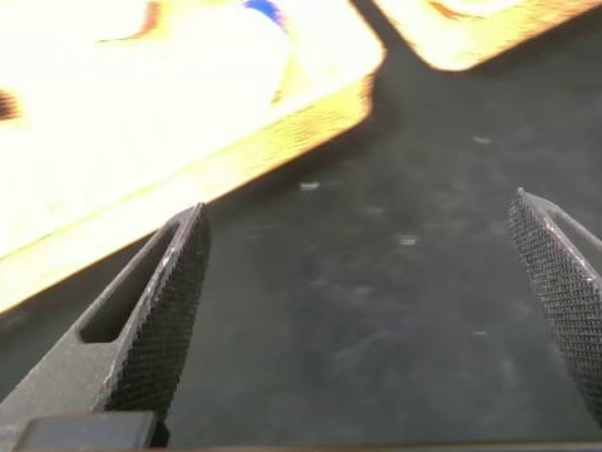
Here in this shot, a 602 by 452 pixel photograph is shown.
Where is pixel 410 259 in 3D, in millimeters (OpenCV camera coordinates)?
(86, 26, 312)

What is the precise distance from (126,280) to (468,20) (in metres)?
0.347

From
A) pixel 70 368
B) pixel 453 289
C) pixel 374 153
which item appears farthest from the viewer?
pixel 374 153

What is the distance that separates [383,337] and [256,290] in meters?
0.100

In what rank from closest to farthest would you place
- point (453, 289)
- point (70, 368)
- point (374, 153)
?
1. point (70, 368)
2. point (453, 289)
3. point (374, 153)

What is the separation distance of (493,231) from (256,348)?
0.677ft

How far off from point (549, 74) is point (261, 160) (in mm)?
292

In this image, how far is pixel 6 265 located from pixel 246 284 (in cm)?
15.4

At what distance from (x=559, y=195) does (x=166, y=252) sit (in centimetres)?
34.1

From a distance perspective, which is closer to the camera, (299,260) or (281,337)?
(281,337)

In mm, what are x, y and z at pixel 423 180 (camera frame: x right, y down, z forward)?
(104, -39, 337)

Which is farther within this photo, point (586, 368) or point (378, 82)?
point (378, 82)

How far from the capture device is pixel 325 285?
30.7cm

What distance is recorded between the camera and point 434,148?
348mm

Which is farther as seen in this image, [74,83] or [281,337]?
[74,83]

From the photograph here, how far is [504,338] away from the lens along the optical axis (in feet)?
0.940

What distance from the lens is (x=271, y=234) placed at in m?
0.324

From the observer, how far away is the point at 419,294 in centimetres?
30.1

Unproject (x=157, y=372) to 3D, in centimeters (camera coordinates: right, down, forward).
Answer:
(-3.0, 3.1, 8.7)

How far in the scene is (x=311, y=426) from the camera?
0.890 feet

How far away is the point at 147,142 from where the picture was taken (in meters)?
0.348

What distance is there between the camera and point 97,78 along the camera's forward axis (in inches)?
14.80

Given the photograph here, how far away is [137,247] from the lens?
323 millimetres
